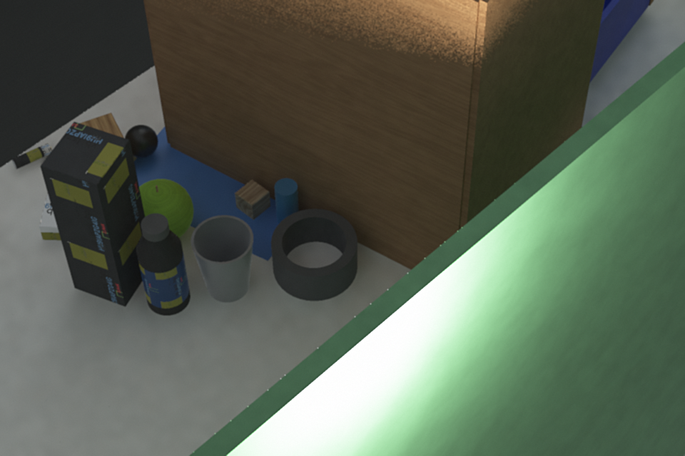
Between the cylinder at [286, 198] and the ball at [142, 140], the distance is 0.2 m.
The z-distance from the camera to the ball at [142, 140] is 1.7 m.
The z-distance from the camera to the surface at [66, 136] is 1.5 m.
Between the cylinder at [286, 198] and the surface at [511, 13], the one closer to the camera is the surface at [511, 13].
